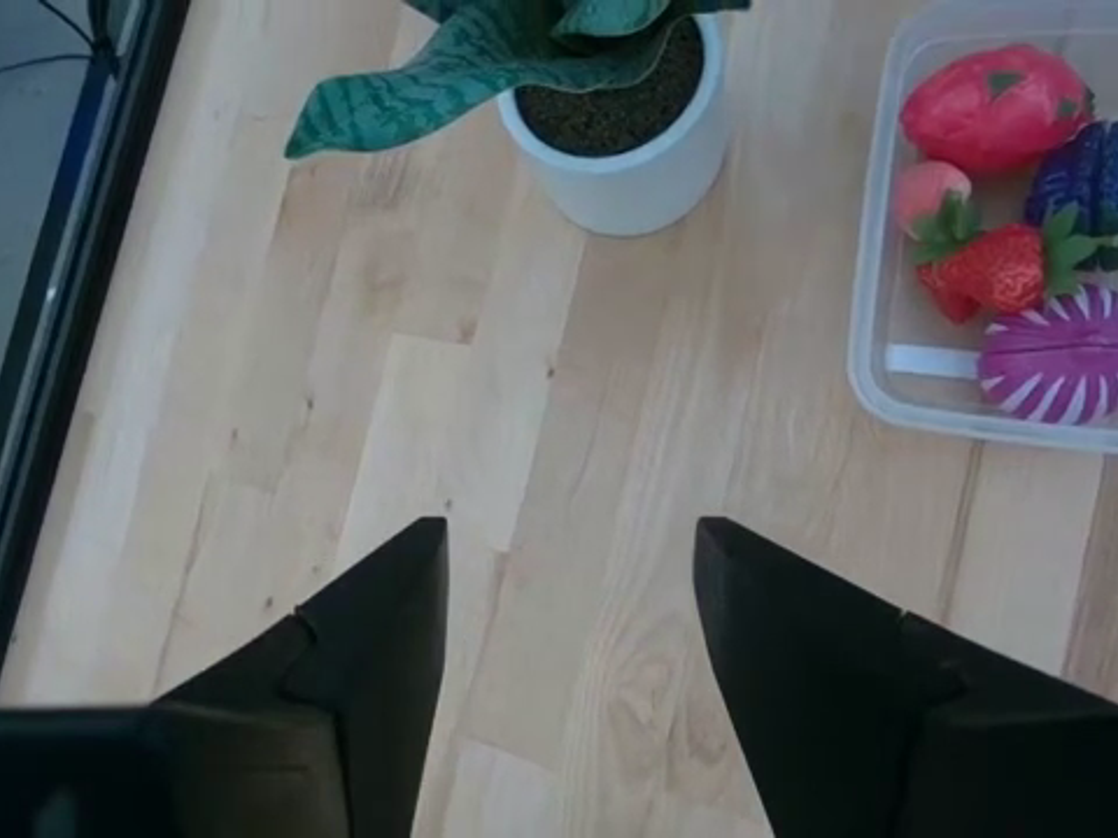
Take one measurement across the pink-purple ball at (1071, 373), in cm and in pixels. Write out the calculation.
True span ~ 4.9 cm
Edges: (1043, 302), (1091, 421)
Span in pixels = sqrt((1091 - 1043)**2 + (421 - 302)**2) = 128 px
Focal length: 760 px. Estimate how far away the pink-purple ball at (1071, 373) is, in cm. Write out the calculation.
Distance = focal length * true span / span in pixels = 760 * 4.9 / 128 = 29.1 cm
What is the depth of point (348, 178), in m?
0.433
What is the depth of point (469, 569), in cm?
38.0
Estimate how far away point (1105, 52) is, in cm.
32.2
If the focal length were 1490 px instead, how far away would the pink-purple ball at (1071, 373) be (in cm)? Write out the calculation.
Distance = focal length * true span / span in pixels = 1490 * 4.9 / 128 = 57.0 cm
